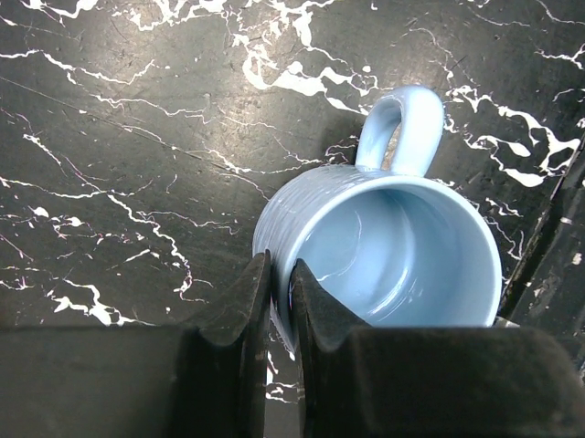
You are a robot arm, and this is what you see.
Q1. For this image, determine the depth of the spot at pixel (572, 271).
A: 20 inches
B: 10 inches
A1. B

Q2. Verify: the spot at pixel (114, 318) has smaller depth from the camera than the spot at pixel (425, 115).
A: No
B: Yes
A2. A

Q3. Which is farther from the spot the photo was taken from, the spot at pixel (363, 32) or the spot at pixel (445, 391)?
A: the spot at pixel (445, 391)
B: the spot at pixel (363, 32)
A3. B

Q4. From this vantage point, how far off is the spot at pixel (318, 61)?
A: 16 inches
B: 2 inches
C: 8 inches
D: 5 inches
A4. C

